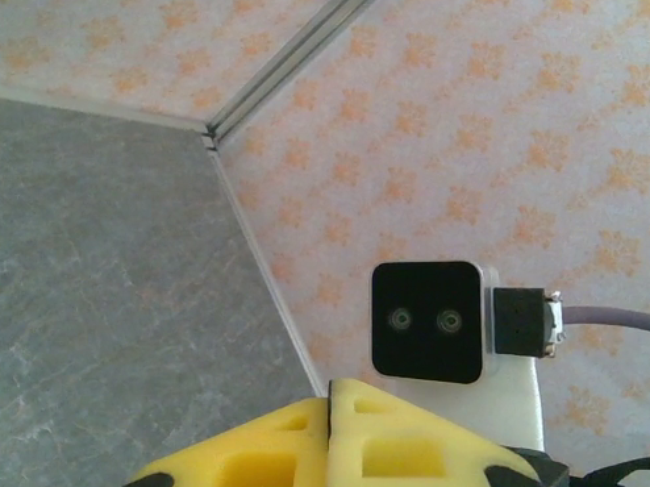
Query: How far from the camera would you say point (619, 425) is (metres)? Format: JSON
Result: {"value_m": 0.60}
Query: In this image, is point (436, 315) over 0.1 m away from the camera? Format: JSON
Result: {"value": true}
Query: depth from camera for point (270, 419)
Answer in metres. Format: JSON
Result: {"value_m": 0.08}
